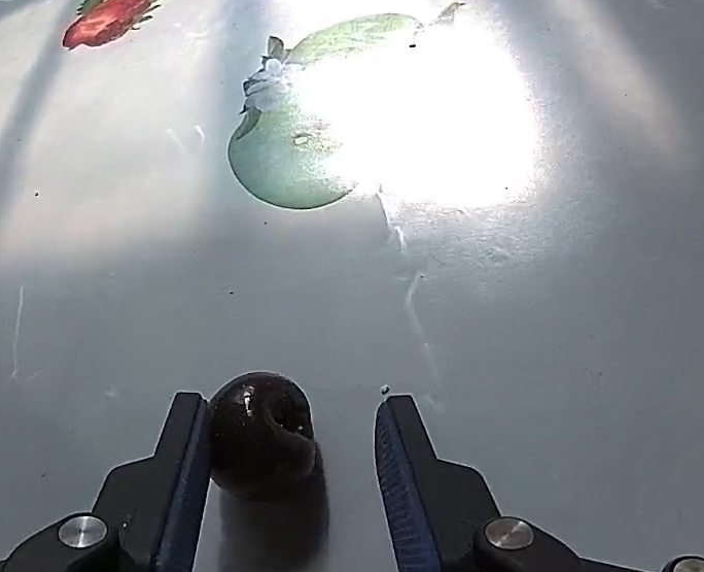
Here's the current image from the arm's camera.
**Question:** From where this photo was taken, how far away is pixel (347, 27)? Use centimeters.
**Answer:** 21.5 centimeters

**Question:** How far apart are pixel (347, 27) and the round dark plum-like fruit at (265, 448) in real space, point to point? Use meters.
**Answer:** 0.159 meters

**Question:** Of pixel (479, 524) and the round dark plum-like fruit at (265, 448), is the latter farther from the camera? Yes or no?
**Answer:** yes

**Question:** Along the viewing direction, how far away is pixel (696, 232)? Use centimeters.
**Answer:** 13.3 centimeters

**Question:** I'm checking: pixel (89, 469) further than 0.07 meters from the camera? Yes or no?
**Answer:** yes

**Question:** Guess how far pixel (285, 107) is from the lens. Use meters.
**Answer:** 0.199 meters

